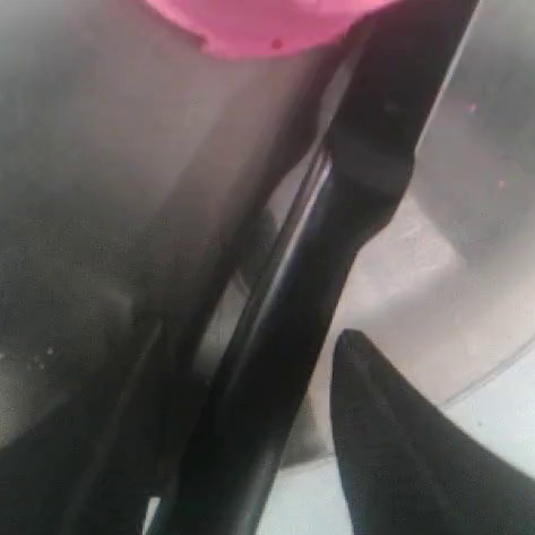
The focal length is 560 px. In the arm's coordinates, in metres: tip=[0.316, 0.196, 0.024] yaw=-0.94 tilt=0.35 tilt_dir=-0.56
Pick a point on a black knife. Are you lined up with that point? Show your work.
Black knife: pixel (353, 170)
Where the gripper would land: (268, 402)
Offset right in the image ≈ 0.013 m
Offset up in the image ≈ 0.050 m
Image right, in the arm's axes = (cos(yaw), sin(yaw)) = (cos(-0.94), sin(-0.94)) = (0.590, -0.808)
Image up, in the arm's axes = (-sin(yaw), cos(yaw)) = (0.808, 0.590)
Move = offset right · image right + offset up · image up = 0.013 · (0.590, -0.808) + 0.050 · (0.808, 0.590) = (0.048, 0.019) m
Goal = tip + move = (0.316, 0.196) + (0.048, 0.019) = (0.364, 0.215) m
Distance to move = √(0.048² + 0.019²) = 0.052 m
Lined up (within 0.02 m)? 0.052 ≥ 0.02, so no
